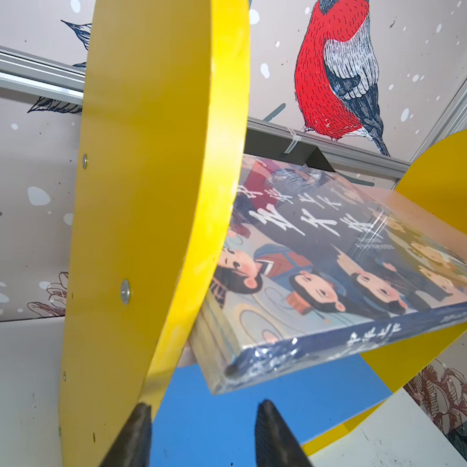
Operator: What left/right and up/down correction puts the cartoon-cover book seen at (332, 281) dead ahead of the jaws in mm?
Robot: right 61 mm, then up 14 mm
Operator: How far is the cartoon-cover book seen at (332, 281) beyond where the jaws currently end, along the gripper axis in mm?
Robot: 52 mm
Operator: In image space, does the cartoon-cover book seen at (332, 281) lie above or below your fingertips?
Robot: above
